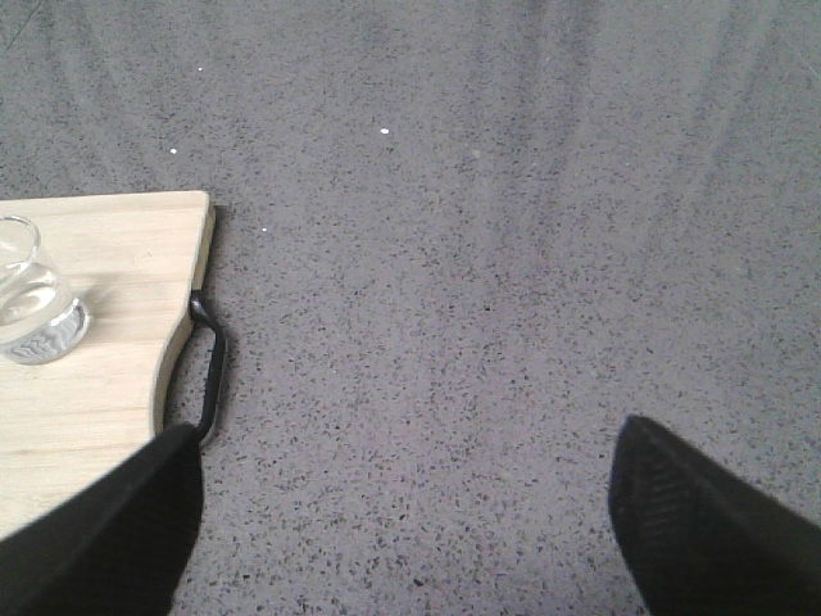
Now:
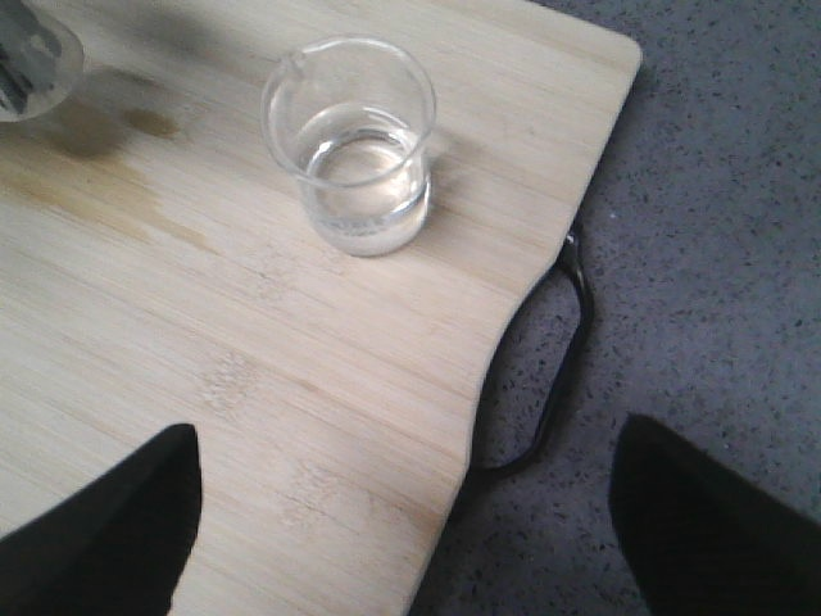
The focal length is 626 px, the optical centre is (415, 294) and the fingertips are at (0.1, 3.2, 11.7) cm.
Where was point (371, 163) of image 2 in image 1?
[34, 302]
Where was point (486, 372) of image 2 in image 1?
[155, 390]
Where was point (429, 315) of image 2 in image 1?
[104, 374]
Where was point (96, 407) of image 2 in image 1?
out of view
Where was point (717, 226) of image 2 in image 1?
[293, 265]
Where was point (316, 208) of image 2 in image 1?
out of view
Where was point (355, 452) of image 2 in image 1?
[69, 474]
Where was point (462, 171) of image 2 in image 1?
[108, 290]
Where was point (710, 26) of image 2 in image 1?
[257, 174]
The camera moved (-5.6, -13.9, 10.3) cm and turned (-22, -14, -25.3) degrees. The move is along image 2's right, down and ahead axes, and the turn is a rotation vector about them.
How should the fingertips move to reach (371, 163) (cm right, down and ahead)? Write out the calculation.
In image 1: (34, 302)
Lens distortion: small
Without the rotation = (34, 302) rotated by (22, 14, 25.3) degrees = (271, -68)
Parallax in y = -68 - 163 = -231 px
Pixels from centre = -68 - 294 = -362 px
Depth = (focal length · move down - pixels from centre · move ahead) / parallax = (626 · (-13.9) - (-362) · 10.3) / (-231) = (-8701.4 - (-3728.6)) / (-231) = -4972.8 / (-231) = 21.5 cm
Right of the camera = (x - centre x) · depth / focal length = (371 - 415) · 21.5 / 626 = -1.5 cm
Down from the camera = (y - centre y) · depth / focal length = (163 - 294) · 21.5 / 626 = -4.5 cm
Offset = (right, down, depth) - fingertips = (-1.5, -4.5, 21.5) - (0.1, 3.2, 11.7) = (-1.6, -7.7, 9.8) cm
Between the fingers? no
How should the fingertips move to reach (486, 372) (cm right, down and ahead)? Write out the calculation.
In image 1: (155, 390)
Lens distortion: small
Without the rotation = (155, 390) rotated by (22, 14, 25.3) degrees = (348, 68)
Parallax in y = 68 - 372 = -304 px
Pixels from centre = 68 - 294 = -226 px
Depth = (focal length · move down - pixels from centre · move ahead) / parallax = (626 · (-13.9) - (-226) · 10.3) / (-304) = (-8701.4 - (-2327.8)) / (-304) = -6373.6 / (-304) = 21.0 cm
Right of the camera = (x - centre x) · depth / focal length = (486 - 415) · 21.0 / 626 = 2.4 cm
Down from the camera = (y - centre y) · depth / focal length = (372 - 294) · 21.0 / 626 = 2.6 cm
Offset = (right, down, depth) - fingertips = (2.4, 2.6, 21.0) - (0.1, 3.2, 11.7) = (2.3, -0.6, 9.3) cm
Between the fingers? no
